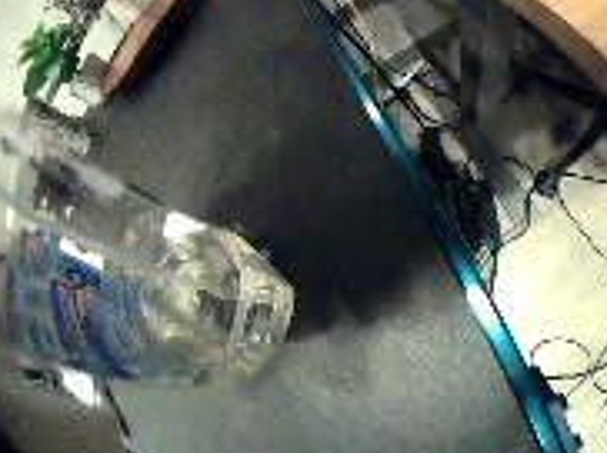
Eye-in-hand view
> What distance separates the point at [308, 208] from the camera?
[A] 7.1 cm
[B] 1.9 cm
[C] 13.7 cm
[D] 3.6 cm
C
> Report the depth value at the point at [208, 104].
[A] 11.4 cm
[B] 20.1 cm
B
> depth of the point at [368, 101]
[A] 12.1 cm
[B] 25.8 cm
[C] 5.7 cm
A
